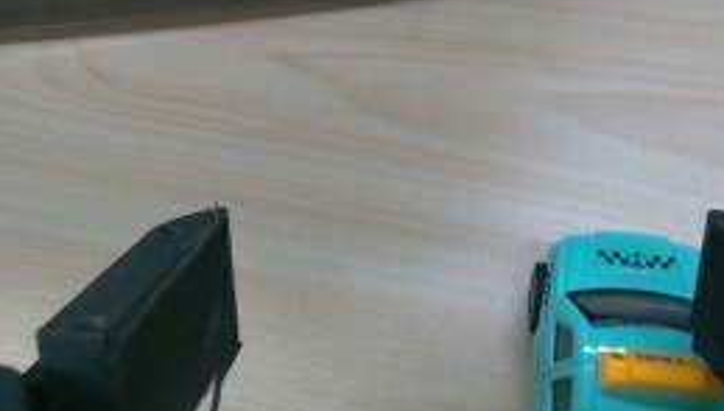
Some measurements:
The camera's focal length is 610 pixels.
1. What's the camera's distance to the spot at pixel x=23, y=149?
Around 0.188 meters.
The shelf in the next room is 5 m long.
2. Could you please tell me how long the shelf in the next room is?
It is 5 m long.
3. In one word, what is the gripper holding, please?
Nothing
4. distance from the teal toy taxi at x=633, y=406 to the spot at pixel x=107, y=387?
Around 0.081 meters.
5. What's the distance to the spot at pixel x=129, y=18 from the camera position?
Around 0.200 meters.
6. Quick one: depth of the teal toy taxi at x=633, y=406?
Around 0.100 meters.
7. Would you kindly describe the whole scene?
A teal toy taxi with an orange roof sign sits on a pale wood-grain surface at the lower right. Dark gripper fingers come in at the lower left and right edges, and a dark strip runs along the top left.
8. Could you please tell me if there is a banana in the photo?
No, there is no banana in the photo.
